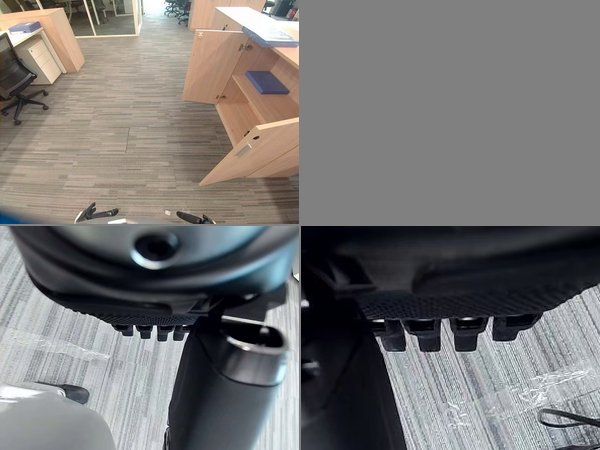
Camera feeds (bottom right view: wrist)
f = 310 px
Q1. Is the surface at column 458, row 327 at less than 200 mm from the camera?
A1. Yes

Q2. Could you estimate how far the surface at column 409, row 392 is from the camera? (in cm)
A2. 65.7 cm

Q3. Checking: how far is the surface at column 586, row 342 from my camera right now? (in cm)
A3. 60.3 cm

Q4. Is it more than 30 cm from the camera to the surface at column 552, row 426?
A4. Yes

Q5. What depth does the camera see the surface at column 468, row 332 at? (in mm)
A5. 126 mm

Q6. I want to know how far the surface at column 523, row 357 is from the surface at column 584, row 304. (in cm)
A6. 14.9 cm

